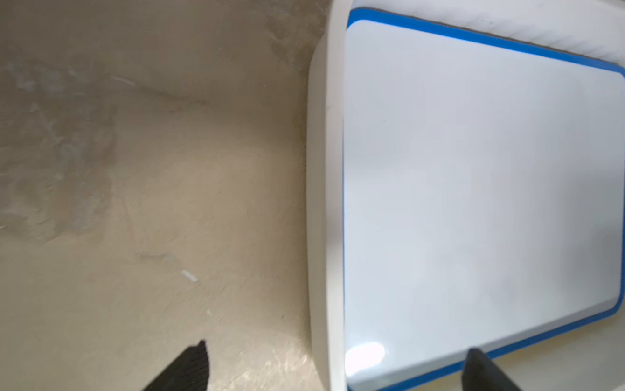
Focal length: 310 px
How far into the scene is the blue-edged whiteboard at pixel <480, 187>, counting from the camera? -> approximately 21.7 centimetres
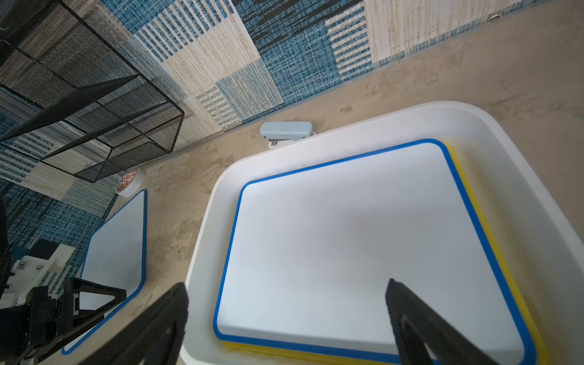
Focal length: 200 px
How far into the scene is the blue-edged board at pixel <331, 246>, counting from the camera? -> approximately 25.3 centimetres
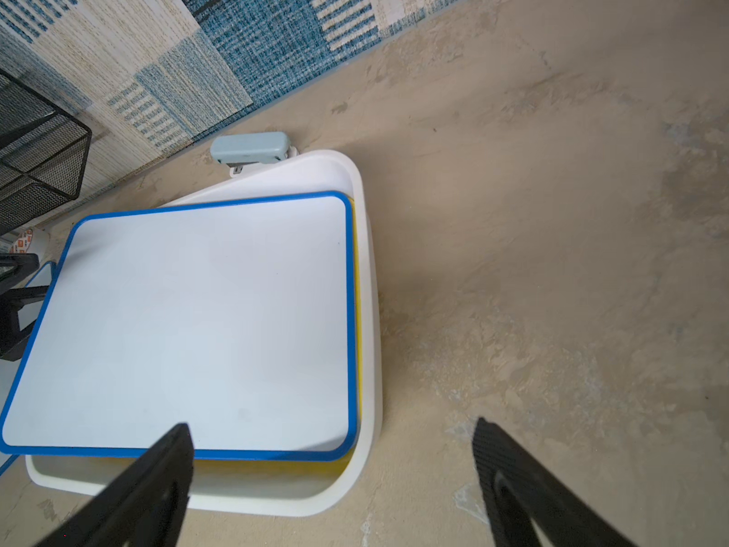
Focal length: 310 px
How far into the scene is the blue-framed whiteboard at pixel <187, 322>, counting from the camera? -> approximately 23.3 centimetres
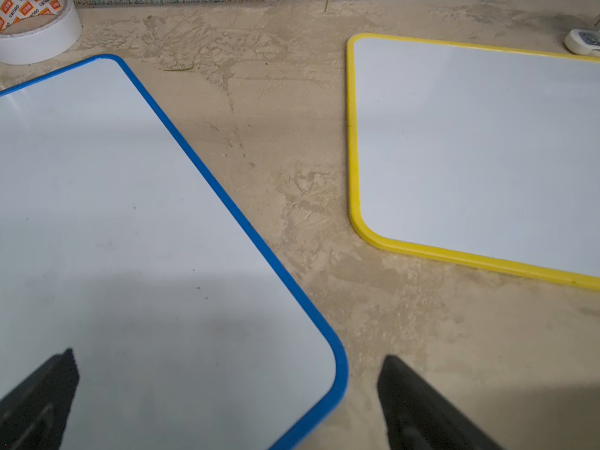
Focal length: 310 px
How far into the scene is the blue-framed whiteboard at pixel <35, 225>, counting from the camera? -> approximately 15.7 centimetres
